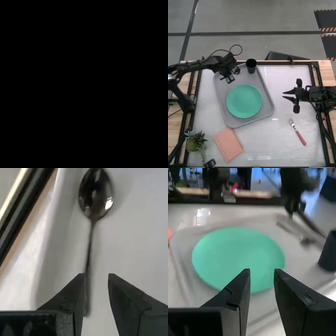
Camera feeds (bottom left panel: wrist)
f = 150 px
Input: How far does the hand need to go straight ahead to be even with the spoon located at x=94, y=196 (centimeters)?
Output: 9.6 centimeters
